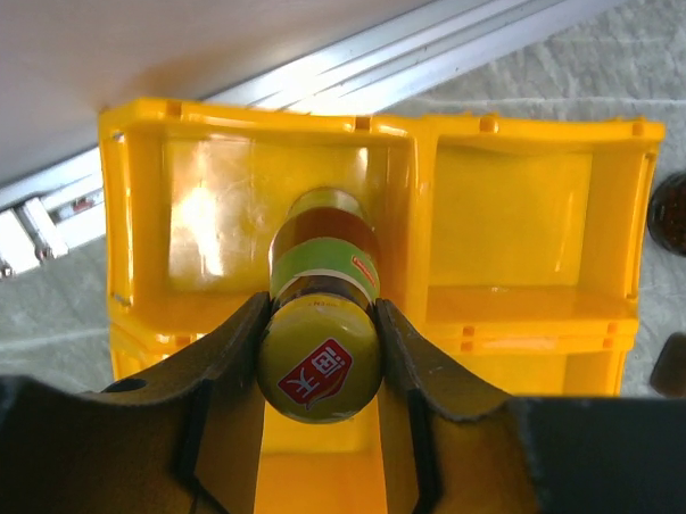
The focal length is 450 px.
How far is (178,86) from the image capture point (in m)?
0.250

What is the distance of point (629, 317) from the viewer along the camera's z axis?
262 mm

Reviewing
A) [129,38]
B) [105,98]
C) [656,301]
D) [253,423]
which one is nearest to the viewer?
[253,423]

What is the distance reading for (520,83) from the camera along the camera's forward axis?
304 mm

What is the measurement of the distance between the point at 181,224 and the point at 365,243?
0.523ft

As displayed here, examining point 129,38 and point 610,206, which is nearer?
point 129,38

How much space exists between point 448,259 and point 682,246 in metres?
0.172

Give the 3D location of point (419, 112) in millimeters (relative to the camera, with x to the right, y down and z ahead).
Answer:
(51, -97, 298)

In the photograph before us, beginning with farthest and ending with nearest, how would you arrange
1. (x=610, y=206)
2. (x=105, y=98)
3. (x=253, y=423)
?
(x=610, y=206) → (x=105, y=98) → (x=253, y=423)

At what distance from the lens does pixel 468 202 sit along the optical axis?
309 millimetres

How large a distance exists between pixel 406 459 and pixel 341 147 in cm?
23.0

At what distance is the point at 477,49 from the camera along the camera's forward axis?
0.305m

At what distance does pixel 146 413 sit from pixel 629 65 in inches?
14.96

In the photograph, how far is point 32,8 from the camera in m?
0.122

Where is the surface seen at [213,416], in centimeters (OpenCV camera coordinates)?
(-2.2, 2.8, 7.7)

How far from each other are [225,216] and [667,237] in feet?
1.045

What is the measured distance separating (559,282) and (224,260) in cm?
24.2

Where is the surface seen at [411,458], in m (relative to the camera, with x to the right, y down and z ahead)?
(0.011, 0.033, 0.073)

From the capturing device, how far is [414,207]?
0.734 ft

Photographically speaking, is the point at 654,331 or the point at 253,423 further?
the point at 654,331

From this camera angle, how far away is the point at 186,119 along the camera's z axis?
206 mm

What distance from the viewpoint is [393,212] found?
245 millimetres

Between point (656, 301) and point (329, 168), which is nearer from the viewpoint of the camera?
point (329, 168)
